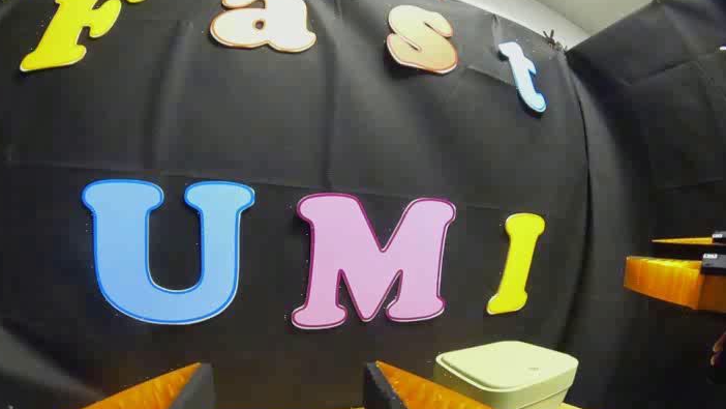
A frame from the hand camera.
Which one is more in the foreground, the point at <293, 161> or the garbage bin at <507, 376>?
The garbage bin at <507, 376>.

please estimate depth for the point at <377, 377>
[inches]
The point at <377, 377> sits about 5.1 inches away.

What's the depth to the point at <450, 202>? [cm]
About 75.5 centimetres from the camera.

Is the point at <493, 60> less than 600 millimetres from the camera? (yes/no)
no

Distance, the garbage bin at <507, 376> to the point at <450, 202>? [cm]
My estimate is 45.3 centimetres.

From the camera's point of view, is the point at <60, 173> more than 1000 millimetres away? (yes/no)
no

